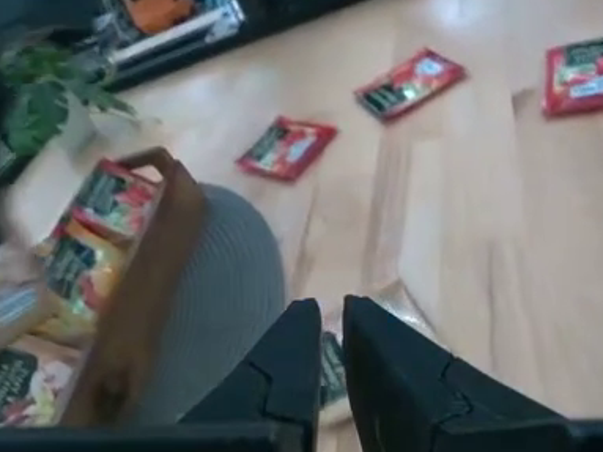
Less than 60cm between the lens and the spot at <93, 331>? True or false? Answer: True.
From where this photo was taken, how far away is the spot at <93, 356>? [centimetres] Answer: 29.1cm.
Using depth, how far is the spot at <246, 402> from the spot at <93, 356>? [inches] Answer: 10.3in.
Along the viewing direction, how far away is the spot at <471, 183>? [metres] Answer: 0.318m.
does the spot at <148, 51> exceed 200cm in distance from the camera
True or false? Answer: False.
